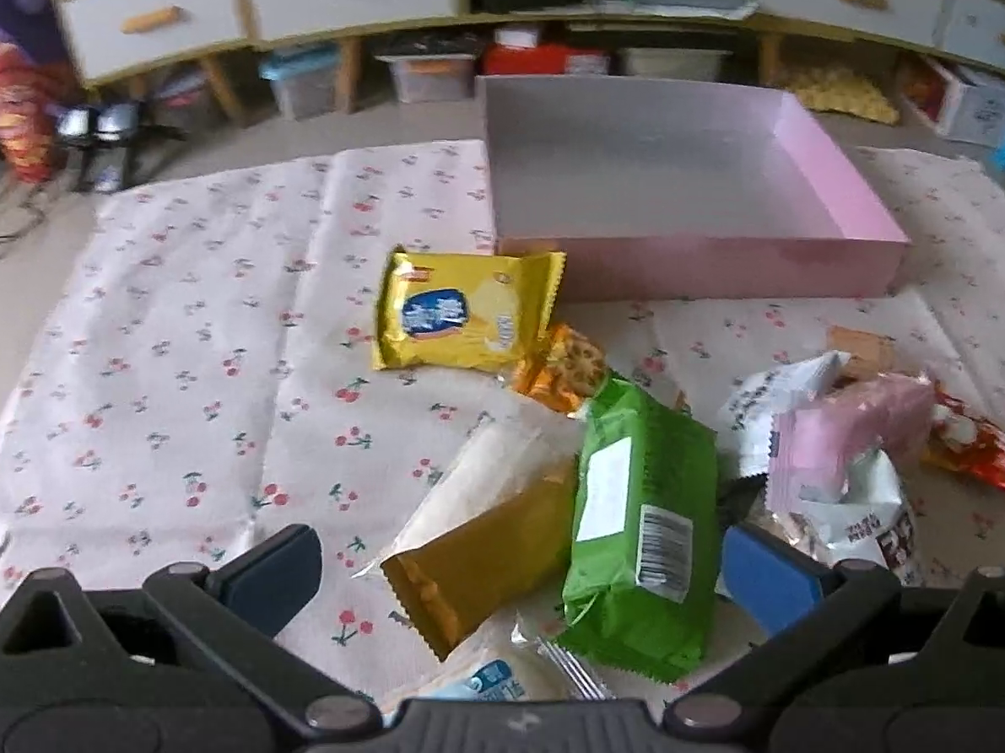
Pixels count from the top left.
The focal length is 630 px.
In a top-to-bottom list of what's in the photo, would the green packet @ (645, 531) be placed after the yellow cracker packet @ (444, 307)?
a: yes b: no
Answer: a
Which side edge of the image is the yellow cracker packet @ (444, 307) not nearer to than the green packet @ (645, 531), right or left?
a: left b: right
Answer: b
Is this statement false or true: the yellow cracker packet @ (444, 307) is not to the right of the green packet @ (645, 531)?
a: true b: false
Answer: a
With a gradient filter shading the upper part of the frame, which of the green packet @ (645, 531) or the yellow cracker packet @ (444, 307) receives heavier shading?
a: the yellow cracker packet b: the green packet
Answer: a
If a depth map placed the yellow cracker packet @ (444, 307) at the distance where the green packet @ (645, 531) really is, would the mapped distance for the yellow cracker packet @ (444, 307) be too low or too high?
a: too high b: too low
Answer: b
